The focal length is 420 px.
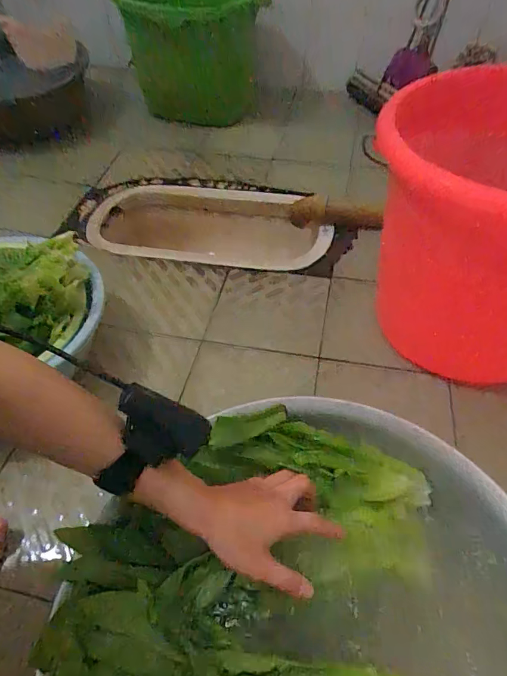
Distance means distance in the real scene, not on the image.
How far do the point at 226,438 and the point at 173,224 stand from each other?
0.82 m

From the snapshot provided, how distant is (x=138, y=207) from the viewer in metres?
1.12

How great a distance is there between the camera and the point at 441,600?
391 mm

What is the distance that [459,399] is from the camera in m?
0.64

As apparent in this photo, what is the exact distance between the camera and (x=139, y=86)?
39.37 inches

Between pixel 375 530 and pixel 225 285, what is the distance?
53.4 centimetres

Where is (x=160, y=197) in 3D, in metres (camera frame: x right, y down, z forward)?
(-0.241, -0.363, 1.085)

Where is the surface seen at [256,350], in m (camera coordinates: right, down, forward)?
(0.005, 0.022, 0.708)

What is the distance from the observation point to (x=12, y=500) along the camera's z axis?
0.55 metres

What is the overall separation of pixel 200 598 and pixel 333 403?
23.4 centimetres

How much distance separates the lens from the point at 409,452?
1.457 feet

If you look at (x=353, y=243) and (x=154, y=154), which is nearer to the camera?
(x=353, y=243)

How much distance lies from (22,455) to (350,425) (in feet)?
1.44

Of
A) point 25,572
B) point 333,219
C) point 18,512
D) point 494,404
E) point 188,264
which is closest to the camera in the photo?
point 25,572

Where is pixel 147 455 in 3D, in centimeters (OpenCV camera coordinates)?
(-8.0, 8.8, 31.5)

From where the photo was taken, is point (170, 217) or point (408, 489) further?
point (170, 217)

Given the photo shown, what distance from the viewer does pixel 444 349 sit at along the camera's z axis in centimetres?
86.8

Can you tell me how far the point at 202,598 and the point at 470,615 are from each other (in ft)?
0.79

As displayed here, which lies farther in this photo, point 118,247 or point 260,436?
point 118,247

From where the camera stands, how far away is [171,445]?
1.052 feet

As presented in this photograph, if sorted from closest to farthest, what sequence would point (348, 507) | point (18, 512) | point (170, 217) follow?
point (348, 507)
point (18, 512)
point (170, 217)

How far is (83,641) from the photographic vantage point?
0.34 m

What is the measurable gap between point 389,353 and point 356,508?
12.68 inches
